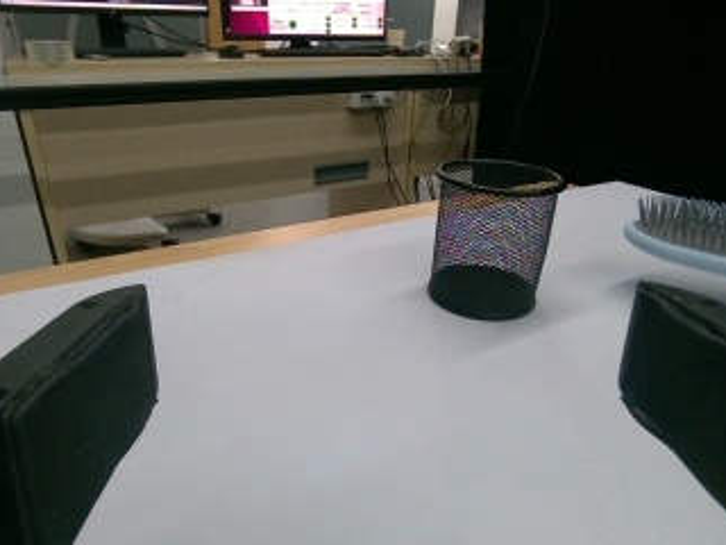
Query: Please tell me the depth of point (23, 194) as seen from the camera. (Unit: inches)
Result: That's 46.7 inches.
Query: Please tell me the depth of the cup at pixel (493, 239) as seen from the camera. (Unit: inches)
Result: That's 13.3 inches.
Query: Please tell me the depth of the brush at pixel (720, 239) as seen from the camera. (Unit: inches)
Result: That's 14.2 inches.
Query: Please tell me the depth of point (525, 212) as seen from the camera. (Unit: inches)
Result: That's 12.9 inches.
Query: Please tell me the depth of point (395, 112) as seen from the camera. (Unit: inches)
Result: That's 66.3 inches.
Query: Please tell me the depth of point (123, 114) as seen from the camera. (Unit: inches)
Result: That's 49.9 inches.
